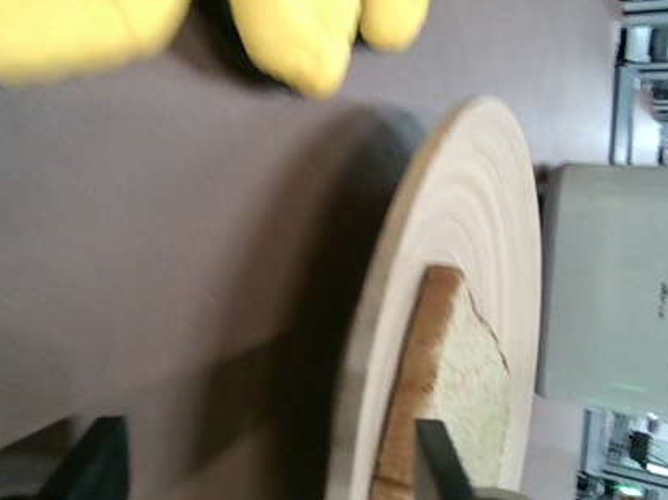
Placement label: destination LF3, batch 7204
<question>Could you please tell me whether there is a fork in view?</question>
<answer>No, there is no fork in view.</answer>
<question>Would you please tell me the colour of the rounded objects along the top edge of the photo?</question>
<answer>They are yellow.</answer>
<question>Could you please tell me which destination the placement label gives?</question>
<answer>The destination given is LF3.</answer>
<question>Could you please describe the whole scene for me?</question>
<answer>A slice of bread rests on a round, pale plate with a wood-like grain, set on a dull greyish-brown surface. Some yellow objects sit along the top edge, and a light grey, boxy object with rounded corners is at the right. Dark gripper fingers reach in from the bottom edge.</answer>
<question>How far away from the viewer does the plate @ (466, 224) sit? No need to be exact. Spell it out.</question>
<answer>Twenty-nine centimetres</answer>
